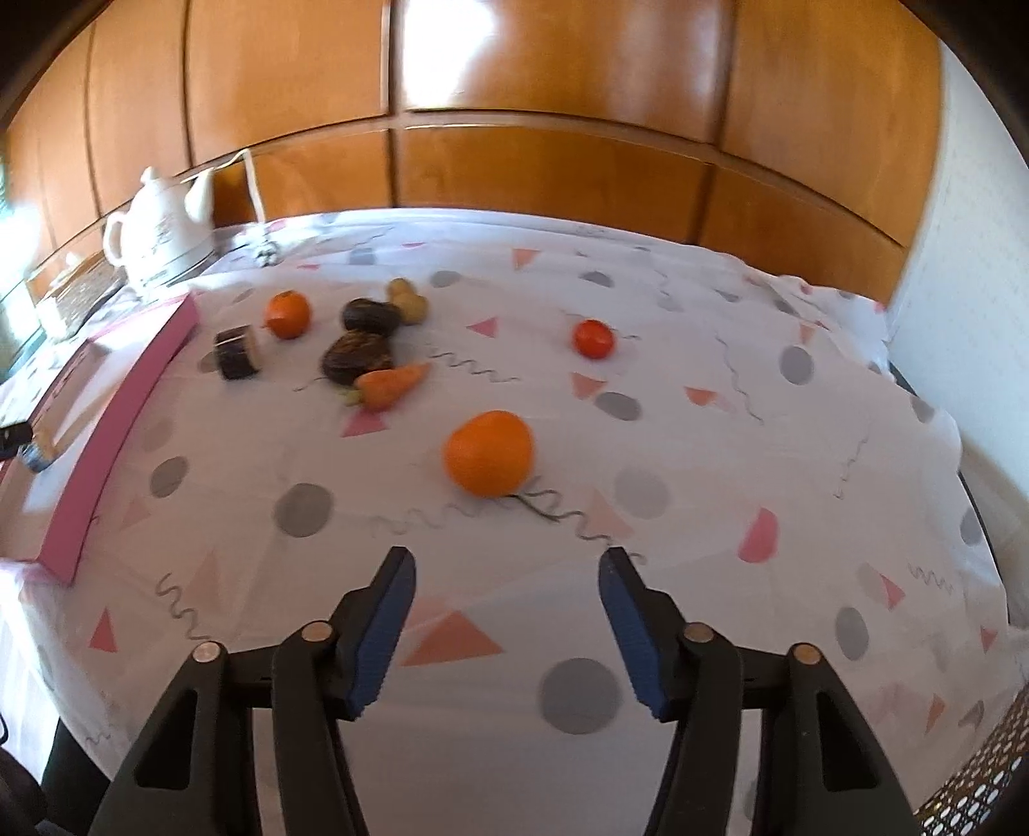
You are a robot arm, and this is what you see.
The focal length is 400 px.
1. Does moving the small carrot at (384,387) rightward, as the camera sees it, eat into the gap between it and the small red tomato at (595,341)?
yes
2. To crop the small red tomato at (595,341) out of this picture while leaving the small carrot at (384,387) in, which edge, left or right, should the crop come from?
right
